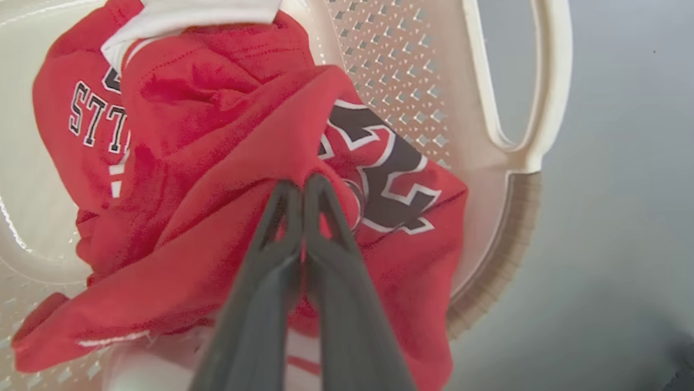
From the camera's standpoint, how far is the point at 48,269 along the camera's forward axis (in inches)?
9.94

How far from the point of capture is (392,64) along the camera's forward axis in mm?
251

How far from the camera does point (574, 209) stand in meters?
0.373

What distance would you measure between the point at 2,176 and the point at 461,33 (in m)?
0.282

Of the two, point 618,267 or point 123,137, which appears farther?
point 618,267

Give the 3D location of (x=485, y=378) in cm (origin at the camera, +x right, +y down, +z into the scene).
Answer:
(11.8, 15.6, 37.5)

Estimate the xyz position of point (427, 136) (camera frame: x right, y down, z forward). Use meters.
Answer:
(0.045, -0.033, 0.236)

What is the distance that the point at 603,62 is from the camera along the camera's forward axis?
361 millimetres

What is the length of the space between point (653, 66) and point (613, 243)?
0.529 ft

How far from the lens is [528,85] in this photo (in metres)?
0.342

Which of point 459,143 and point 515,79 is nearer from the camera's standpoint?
point 459,143

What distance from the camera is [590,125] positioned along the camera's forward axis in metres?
0.365

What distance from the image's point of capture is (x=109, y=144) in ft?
0.744

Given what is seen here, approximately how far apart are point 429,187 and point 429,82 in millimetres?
67

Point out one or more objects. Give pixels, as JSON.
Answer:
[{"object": "jersey", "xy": [382, 167]}, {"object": "red clothes", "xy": [213, 126]}]

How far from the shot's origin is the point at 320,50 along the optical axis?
0.944 ft

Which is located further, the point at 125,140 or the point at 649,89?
the point at 649,89

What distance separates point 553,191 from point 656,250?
0.131 metres
